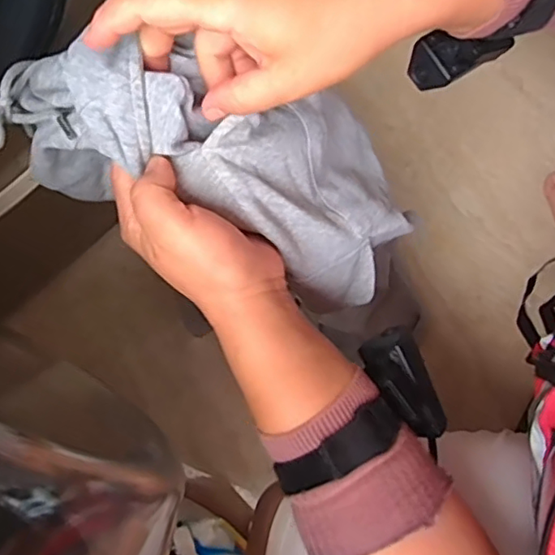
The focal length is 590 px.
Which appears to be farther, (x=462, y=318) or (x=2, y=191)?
(x=462, y=318)

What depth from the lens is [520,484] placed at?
421 mm

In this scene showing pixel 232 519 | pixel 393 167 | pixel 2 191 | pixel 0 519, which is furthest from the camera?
pixel 393 167

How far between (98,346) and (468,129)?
0.546 metres

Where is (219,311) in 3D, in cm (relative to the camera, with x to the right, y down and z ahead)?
(-3.2, 1.8, 33.1)

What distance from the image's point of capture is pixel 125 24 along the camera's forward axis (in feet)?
0.914

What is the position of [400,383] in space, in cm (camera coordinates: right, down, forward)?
(7.5, 6.4, 36.3)

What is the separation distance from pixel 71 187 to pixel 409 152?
472mm

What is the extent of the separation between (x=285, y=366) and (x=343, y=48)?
6.63 inches

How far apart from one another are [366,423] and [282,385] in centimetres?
5.0

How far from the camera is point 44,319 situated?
28.14 inches

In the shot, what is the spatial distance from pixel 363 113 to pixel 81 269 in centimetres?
41.3

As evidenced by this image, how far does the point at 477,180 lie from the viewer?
0.751 meters

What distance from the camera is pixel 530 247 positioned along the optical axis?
73.7cm

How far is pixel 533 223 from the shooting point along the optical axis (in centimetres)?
73.8

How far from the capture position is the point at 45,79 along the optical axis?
1.221 feet

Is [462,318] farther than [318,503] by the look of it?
Yes

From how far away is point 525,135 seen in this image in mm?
763

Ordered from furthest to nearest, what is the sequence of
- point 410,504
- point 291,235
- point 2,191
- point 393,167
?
point 393,167
point 2,191
point 291,235
point 410,504

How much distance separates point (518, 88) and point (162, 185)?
2.021 ft

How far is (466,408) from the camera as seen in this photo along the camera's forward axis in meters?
0.709

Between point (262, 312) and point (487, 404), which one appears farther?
point (487, 404)

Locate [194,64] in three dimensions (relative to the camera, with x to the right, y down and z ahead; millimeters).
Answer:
(-47, -121, 336)
